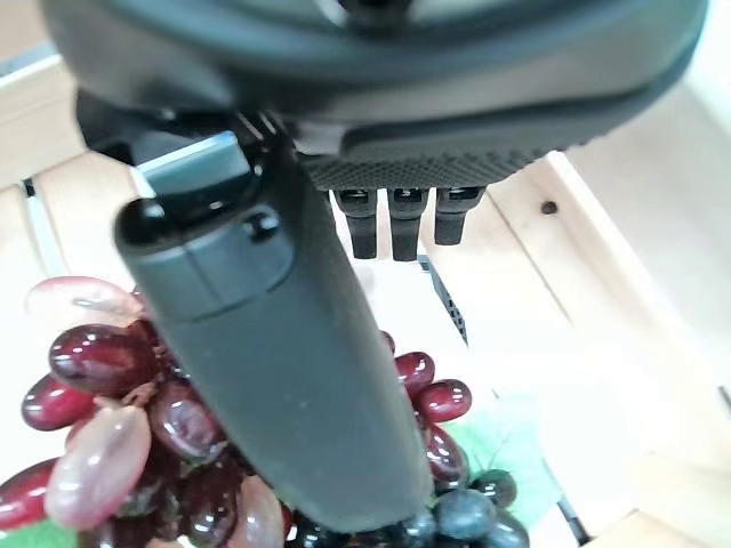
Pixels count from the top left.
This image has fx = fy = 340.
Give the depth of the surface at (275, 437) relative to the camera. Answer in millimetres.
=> 60 mm
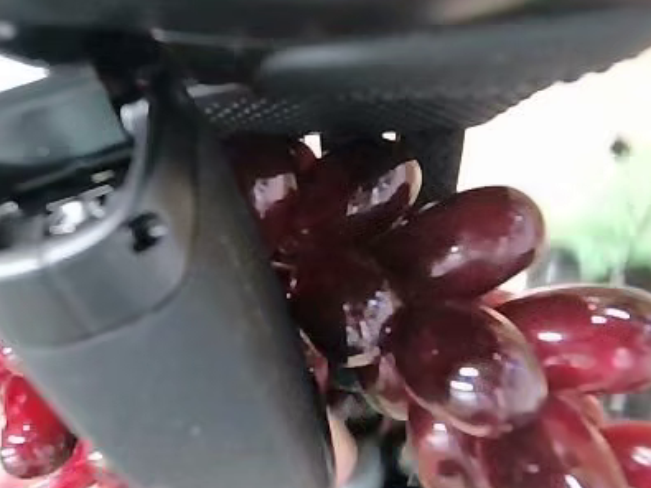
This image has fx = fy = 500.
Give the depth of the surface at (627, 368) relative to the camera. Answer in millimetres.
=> 89 mm
